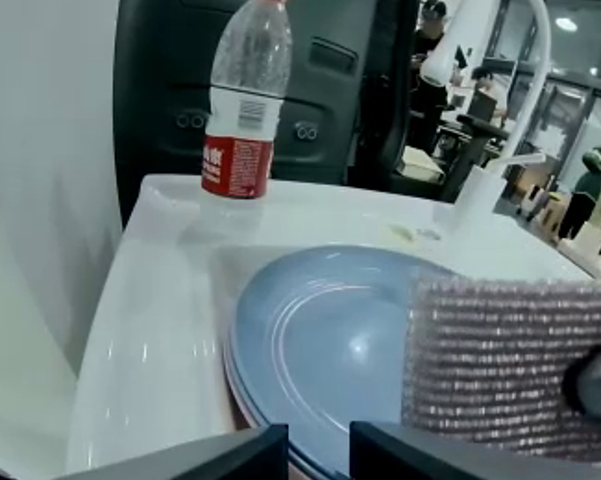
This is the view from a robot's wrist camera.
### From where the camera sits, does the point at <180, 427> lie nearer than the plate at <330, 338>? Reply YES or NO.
YES.

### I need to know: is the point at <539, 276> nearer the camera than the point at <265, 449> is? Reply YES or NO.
NO.

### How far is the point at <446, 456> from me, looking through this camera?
Close to 6.0 cm.

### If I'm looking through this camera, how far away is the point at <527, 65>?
It's roughly 430.7 cm from the lens.

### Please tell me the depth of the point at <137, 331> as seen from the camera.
Roughly 13.7 cm from the viewpoint.

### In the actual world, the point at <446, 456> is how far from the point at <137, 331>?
About 15.5 cm.

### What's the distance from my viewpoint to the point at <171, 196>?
Roughly 29.0 cm from the viewpoint.

